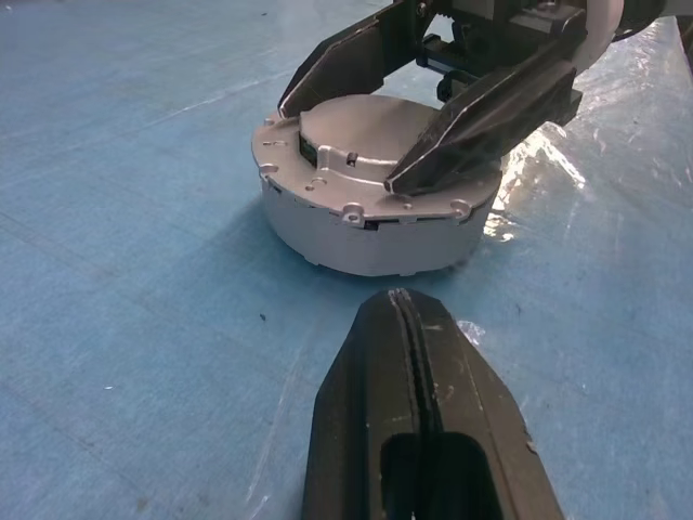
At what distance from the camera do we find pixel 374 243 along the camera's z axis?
13.6cm

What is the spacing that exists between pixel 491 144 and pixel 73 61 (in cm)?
30.9

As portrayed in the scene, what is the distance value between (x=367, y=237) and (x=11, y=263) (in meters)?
0.13

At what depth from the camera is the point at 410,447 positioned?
5.9 cm

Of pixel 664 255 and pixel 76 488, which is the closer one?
pixel 76 488

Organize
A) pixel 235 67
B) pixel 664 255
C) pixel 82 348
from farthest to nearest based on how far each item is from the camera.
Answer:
pixel 235 67
pixel 664 255
pixel 82 348

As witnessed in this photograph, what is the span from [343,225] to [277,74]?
0.23m

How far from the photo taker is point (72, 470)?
105 millimetres

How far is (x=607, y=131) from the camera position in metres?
0.29

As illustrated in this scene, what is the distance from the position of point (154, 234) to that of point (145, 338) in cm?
5.3

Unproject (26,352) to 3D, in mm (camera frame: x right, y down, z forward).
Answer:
(-96, 27, 127)

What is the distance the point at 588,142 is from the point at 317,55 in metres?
0.21

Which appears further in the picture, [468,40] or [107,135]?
[107,135]

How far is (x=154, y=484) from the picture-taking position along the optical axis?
10.4 centimetres

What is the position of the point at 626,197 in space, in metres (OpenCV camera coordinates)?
(0.155, -0.036, 0.234)

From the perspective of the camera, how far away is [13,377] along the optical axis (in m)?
0.12

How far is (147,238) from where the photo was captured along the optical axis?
169mm

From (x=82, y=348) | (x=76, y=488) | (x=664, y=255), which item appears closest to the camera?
(x=76, y=488)

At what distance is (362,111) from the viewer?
0.16m

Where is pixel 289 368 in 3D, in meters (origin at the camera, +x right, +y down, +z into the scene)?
(-0.017, 0.033, 0.131)

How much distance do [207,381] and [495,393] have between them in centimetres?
8.8

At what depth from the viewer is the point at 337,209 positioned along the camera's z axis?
128mm

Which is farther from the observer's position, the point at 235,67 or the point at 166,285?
the point at 235,67
